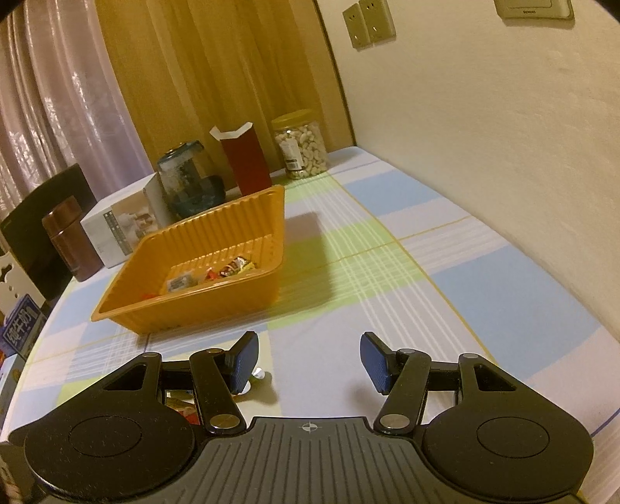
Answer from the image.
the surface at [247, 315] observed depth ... 31.7 centimetres.
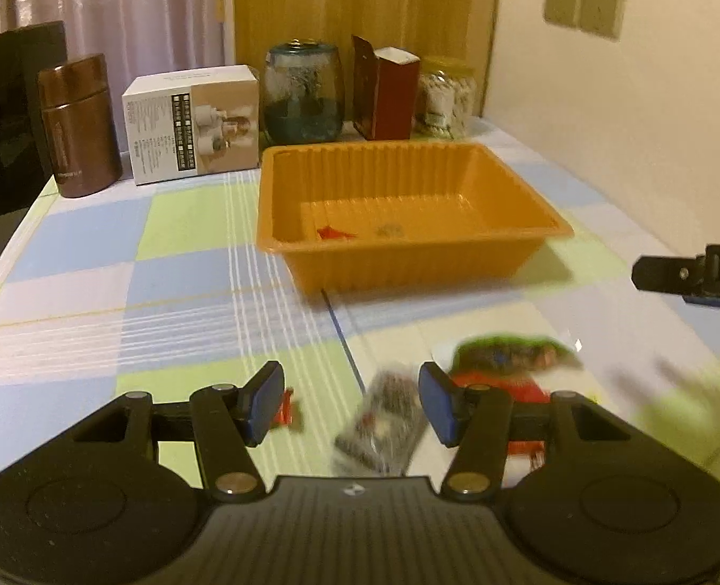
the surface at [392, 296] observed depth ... 33.7 centimetres.
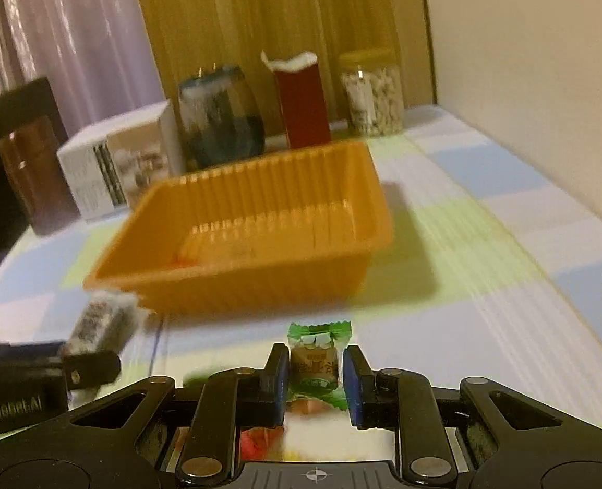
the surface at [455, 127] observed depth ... 59.8 centimetres.
